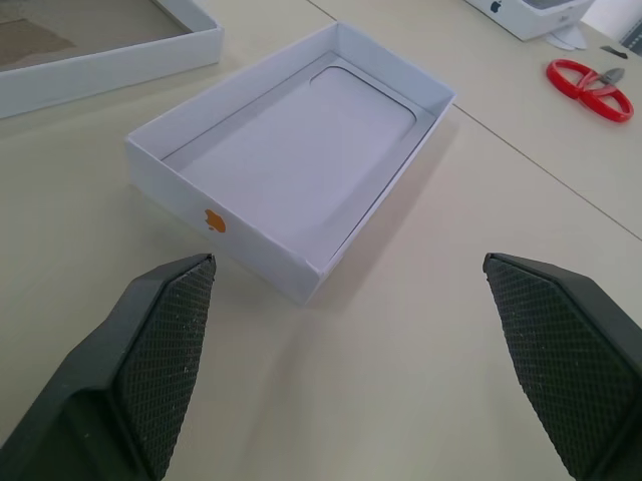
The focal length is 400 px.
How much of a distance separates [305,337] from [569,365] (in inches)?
4.11

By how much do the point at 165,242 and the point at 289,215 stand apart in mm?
58

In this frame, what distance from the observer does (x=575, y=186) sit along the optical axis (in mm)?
291

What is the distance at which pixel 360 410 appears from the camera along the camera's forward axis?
0.15 m

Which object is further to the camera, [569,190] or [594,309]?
[569,190]

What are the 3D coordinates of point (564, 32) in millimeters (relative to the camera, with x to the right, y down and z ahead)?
(317, -266, 502)

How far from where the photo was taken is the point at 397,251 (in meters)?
0.20

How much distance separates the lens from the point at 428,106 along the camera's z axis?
280 mm

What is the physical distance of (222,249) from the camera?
172 millimetres

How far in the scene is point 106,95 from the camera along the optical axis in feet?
0.67

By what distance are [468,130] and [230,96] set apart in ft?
0.59

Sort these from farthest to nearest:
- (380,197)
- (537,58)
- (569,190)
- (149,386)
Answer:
(537,58)
(569,190)
(380,197)
(149,386)

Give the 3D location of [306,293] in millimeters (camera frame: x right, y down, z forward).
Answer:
(-4, 22, 163)

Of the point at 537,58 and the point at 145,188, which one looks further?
the point at 537,58

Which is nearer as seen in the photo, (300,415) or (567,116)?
(300,415)

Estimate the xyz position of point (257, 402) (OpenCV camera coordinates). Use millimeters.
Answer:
(-21, 57, 138)

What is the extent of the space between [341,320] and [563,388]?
104 millimetres

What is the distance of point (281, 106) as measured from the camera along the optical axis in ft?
0.80

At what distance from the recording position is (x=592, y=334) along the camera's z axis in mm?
63

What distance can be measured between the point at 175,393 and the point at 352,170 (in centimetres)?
17.3

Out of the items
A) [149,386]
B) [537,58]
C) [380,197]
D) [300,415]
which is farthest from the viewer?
[537,58]

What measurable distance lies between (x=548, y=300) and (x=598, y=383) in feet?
0.06

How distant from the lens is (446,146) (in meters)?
0.27
